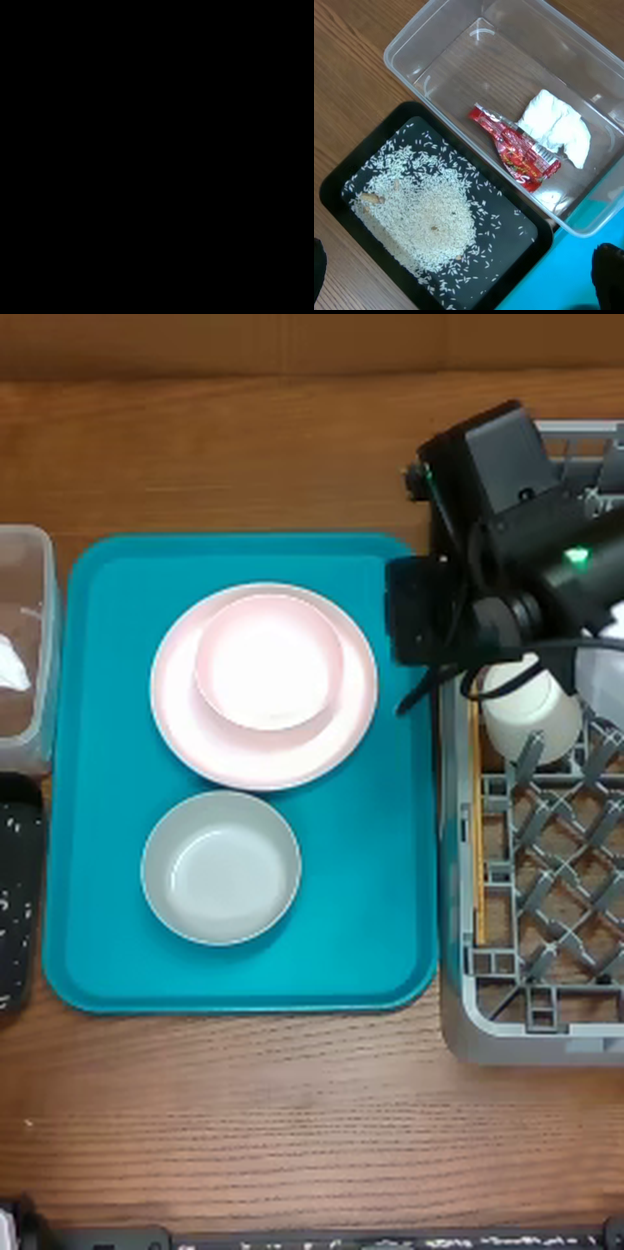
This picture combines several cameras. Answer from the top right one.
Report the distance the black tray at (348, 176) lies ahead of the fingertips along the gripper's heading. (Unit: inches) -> Roughly 11.2 inches ahead of the tips.
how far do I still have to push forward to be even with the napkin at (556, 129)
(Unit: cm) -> About 27.6 centimeters.
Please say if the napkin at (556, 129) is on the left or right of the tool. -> Hmm, right.
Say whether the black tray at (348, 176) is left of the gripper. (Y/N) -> Y.
